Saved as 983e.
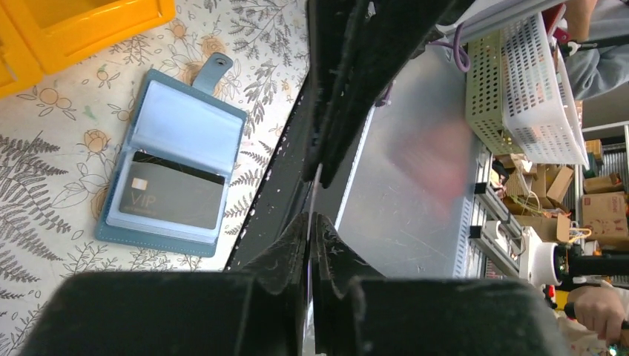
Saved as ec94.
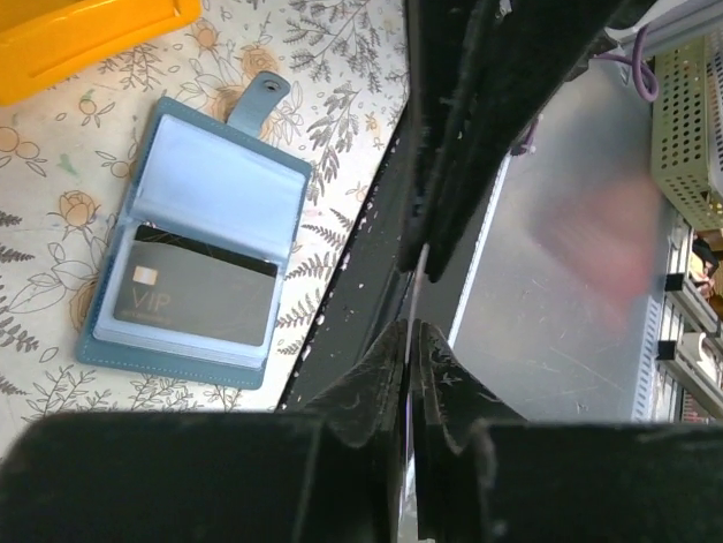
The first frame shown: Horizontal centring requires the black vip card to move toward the right.
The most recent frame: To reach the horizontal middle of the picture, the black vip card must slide right.
